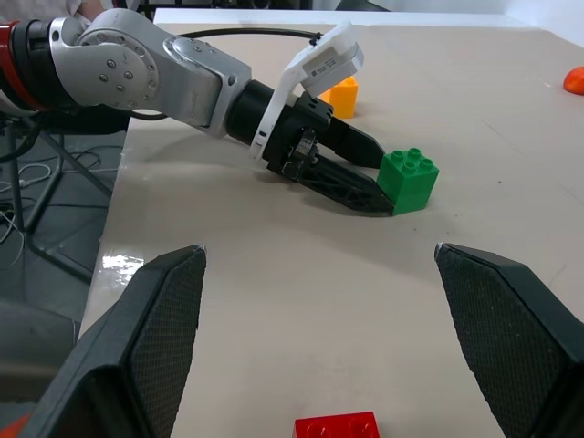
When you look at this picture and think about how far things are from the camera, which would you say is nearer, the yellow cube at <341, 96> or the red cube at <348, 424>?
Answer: the red cube
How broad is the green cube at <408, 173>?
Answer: 4.2 centimetres
